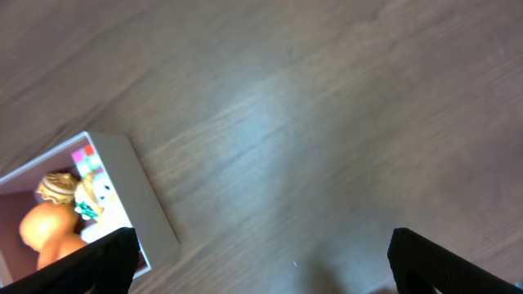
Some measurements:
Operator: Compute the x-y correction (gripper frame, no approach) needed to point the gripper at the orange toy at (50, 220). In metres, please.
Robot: 0.299m left / 0.181m down
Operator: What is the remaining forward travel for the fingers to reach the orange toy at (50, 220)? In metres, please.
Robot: 0.222m
